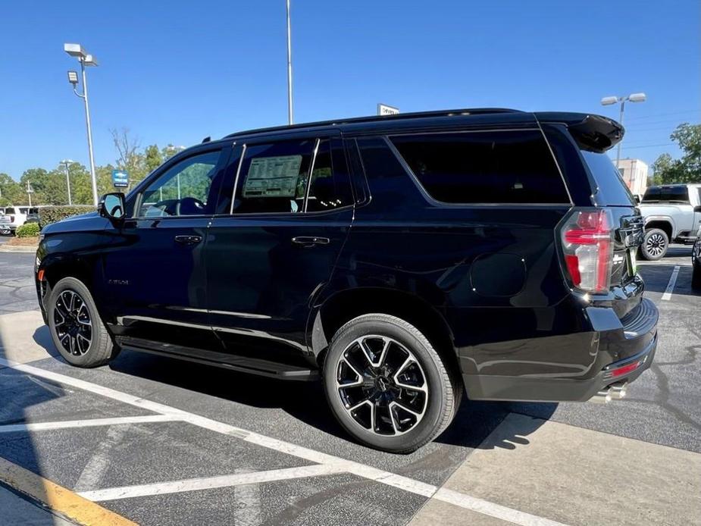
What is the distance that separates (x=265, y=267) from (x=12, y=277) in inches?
433

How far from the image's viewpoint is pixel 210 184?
12.7ft

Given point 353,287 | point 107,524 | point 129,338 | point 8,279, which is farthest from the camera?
point 8,279

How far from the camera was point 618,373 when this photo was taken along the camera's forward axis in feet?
8.59

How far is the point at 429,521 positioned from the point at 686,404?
8.48 feet

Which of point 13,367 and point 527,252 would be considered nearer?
point 527,252

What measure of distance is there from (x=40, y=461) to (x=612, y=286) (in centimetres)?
345

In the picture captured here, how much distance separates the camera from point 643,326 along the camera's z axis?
283 centimetres

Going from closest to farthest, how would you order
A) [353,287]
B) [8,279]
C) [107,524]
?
[107,524]
[353,287]
[8,279]

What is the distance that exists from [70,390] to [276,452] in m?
2.19

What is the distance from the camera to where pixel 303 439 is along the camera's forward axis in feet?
10.8

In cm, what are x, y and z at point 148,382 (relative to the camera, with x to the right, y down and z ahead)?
(-178, 105, 443)

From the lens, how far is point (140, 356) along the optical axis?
5.25 metres

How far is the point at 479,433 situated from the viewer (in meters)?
3.34

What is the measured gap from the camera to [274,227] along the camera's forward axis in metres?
3.37

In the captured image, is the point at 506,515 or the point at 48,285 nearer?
the point at 506,515

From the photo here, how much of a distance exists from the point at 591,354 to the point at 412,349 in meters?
0.94

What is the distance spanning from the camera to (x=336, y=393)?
320 centimetres

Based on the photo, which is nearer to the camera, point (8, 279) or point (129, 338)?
point (129, 338)

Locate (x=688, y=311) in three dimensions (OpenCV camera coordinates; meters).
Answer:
(4.69, 0.67, 6.97)

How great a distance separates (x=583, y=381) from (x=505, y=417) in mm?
1168

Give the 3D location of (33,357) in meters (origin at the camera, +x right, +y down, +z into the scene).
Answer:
(-3.28, 0.98, 5.20)

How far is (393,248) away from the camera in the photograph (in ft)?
9.55
